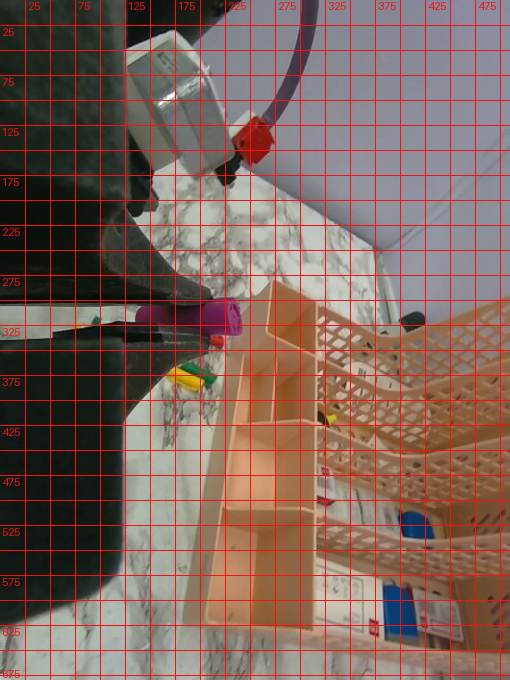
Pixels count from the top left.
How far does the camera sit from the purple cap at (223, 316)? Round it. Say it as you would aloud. Fourteen centimetres.
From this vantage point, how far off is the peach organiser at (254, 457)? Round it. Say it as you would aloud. Forty-one centimetres.
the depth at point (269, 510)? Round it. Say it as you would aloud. Thirty-four centimetres.
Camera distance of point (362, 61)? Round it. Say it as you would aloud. Sixty-three centimetres.
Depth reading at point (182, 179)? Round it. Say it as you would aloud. Sixty-three centimetres.
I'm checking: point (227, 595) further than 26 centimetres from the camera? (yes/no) Yes.
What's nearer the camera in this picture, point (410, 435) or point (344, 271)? Point (410, 435).
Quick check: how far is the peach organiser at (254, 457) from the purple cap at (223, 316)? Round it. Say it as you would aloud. Thirty centimetres.
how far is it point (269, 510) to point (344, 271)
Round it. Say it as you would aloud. Fifty centimetres.
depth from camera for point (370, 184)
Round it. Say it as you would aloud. Seventy-eight centimetres.
